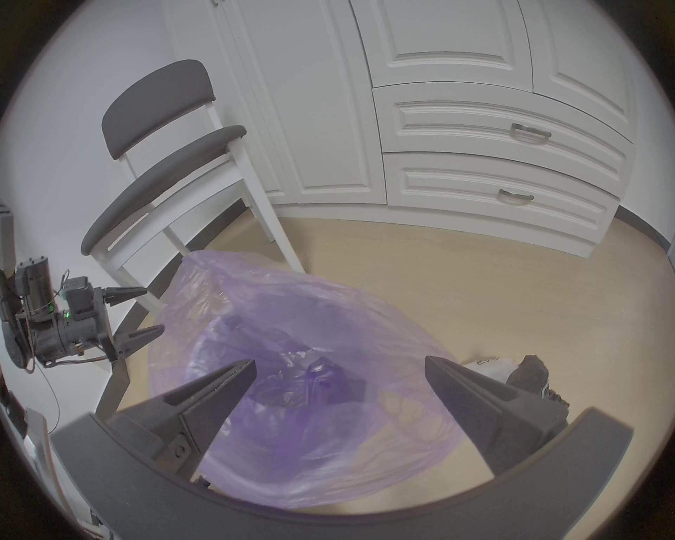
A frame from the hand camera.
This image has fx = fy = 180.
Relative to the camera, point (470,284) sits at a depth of 41.3 cm.
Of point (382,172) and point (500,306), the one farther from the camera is point (382,172).
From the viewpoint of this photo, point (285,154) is 60.6 cm away.
